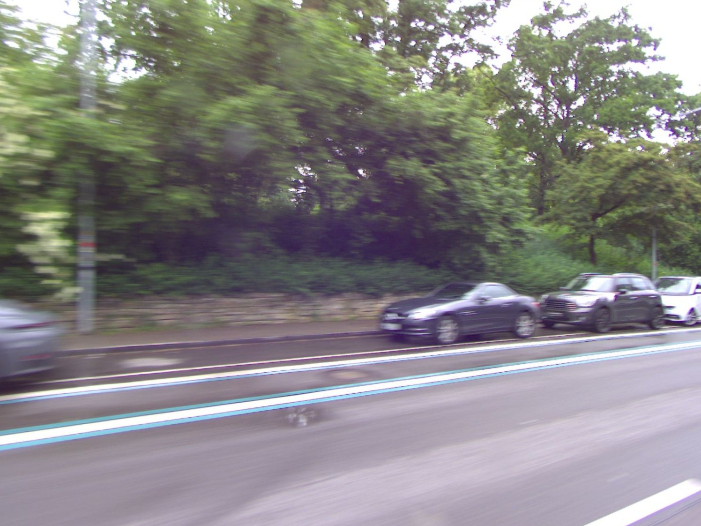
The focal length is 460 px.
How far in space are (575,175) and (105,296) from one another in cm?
1992

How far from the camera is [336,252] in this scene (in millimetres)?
13717

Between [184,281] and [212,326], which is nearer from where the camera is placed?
[212,326]

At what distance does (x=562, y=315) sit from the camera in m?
12.7

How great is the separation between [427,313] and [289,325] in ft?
10.8

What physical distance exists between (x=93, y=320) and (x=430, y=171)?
9.62m

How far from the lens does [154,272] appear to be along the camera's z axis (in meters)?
10.3

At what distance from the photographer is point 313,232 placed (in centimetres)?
1417

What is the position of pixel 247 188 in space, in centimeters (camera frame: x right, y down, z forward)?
(-285, -198, 1265)

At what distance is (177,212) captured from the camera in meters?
11.1

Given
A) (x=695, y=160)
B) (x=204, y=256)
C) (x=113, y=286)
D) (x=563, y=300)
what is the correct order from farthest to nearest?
(x=695, y=160) > (x=563, y=300) > (x=204, y=256) > (x=113, y=286)

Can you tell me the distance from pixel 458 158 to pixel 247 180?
5886 mm

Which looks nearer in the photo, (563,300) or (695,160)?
(563,300)

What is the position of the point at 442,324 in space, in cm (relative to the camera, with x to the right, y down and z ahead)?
(192, 124, 981)

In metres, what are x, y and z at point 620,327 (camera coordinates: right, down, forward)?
(7.29, 1.69, 12.87)

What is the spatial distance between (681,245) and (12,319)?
98.0 ft

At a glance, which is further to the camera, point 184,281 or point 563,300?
point 563,300

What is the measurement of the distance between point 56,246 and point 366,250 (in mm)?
10427

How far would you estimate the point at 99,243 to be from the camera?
32.7 feet

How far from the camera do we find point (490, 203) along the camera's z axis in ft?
49.4

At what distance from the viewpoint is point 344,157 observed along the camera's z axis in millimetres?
13589

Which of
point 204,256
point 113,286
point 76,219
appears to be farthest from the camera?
point 204,256

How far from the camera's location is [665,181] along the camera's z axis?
58.8 feet
